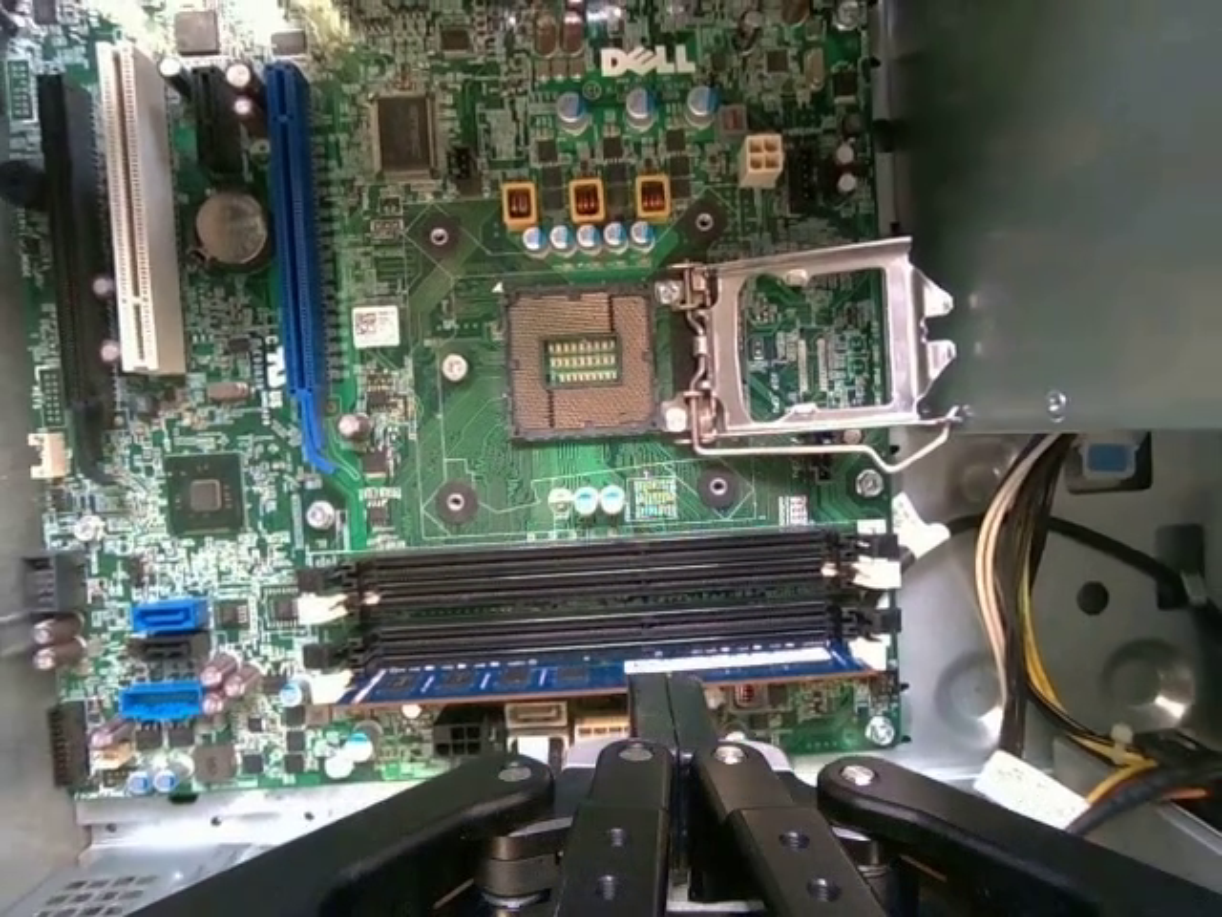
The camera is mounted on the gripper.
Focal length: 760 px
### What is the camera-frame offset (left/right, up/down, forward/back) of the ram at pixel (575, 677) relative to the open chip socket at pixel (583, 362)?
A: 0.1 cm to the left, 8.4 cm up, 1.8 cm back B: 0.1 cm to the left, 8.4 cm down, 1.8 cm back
B

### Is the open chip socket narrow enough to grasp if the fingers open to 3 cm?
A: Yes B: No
B

